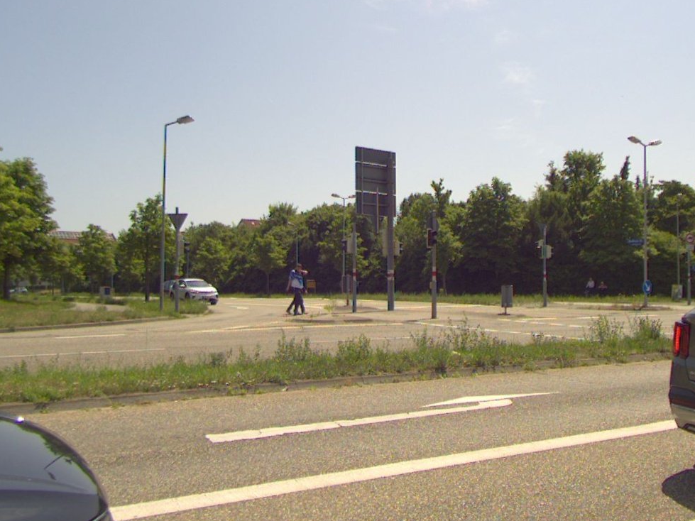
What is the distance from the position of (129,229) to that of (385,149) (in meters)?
18.8

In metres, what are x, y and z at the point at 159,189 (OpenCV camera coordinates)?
(-11.53, -4.20, 42.93)

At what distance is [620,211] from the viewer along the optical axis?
2230 inches

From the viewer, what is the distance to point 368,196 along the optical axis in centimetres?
2993

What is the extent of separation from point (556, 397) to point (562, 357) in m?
3.34

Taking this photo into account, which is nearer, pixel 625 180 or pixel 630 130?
pixel 630 130

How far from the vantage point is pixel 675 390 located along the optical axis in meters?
5.22

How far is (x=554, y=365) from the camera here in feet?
35.5

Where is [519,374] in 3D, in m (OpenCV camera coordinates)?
(2.48, 1.58, 10.05)

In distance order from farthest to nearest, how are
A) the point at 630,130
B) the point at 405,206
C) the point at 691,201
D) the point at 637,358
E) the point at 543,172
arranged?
1. the point at 405,206
2. the point at 543,172
3. the point at 691,201
4. the point at 630,130
5. the point at 637,358

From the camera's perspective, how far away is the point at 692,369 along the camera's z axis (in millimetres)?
5008

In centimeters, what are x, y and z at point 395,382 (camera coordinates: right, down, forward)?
(63, 152, 901)

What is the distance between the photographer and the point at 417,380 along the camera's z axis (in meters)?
9.32

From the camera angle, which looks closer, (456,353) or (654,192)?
(456,353)

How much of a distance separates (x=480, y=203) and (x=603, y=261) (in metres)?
11.3

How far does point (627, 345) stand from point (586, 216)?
49.8m

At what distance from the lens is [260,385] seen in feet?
28.2

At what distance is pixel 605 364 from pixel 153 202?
36.2 metres

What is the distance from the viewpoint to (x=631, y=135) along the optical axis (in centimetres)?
3196

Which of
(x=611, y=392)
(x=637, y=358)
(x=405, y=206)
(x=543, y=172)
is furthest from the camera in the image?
(x=405, y=206)

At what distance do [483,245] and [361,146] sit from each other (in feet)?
108

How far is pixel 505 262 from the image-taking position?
60.7 metres

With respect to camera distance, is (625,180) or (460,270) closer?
(625,180)
